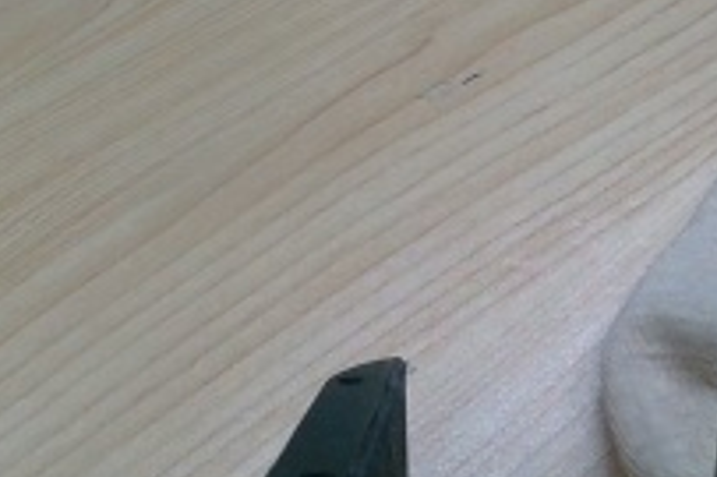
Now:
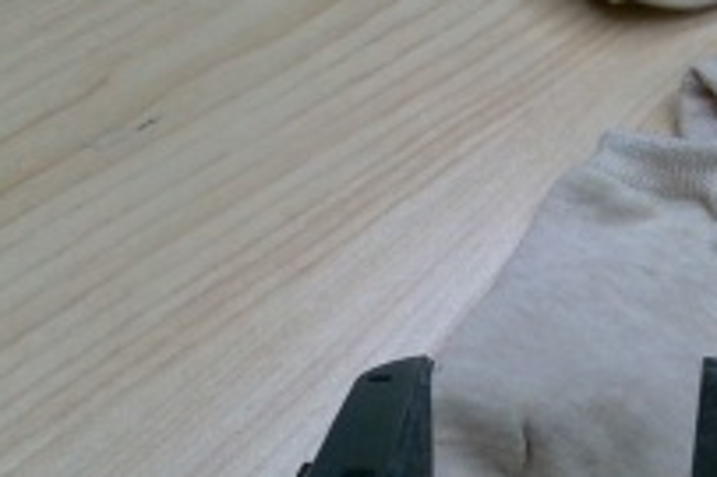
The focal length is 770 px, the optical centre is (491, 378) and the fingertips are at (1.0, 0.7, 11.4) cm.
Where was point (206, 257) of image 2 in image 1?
[541, 196]
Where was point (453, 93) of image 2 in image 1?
out of view
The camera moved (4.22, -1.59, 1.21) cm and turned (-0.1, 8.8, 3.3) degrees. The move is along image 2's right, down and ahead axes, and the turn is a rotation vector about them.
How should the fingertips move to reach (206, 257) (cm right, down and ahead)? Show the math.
In image 1: (541, 196)
Lens distortion: small
Corrected for the turn = (541, 196) rotated by (0.1, -8.8, -3.3) degrees = (412, 195)
Disparity in x = 412 - 206 = 206 px
Pixels from centre = 412 - 491 = -79 px
Depth = (focal length × move right - pixels from centre × move ahead) / disparity = (770 × 4.22 - (-79) × 1.21) / 206 = (3249.4 - (-95.59)) / 206 = 3344.99 / 206 = 16.2 cm
Right of the camera = (x - centre x) × depth / focal length = (206 - 491) × 16.2 / 770 = -6.0 cm
Down from the camera = (y - centre y) × depth / focal length = (257 - 378) × 16.2 / 770 = -2.5 cm
Offset = (right, down, depth) - fingertips = (-6.0, -2.5, 16.2) - (1.0, 0.7, 11.4) = (-7.0, -3.2, 4.8) cm
If I closed now, would that point be between the fingertips? no
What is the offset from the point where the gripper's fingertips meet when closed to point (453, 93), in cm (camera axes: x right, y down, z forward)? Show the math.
In image 1: out of view, so can't triangulate
Depth ≈ 19.1 cm
Right of the camera = (x - centre x) × depth / focal length = (453 - 491) × 19.1 / 770 = -0.9 cm
Down from the camera = (y - centre y) × depth / focal length = (93 - 378) × 19.1 / 770 = -7.1 cm
Offset = (right, down, depth) - fingertips = (-0.9, -7.1, 19.1) - (1.0, 0.7, 11.4) = (-1.9, -7.8, 7.7) cm
If I closed now, would that point be between the fingertips? no
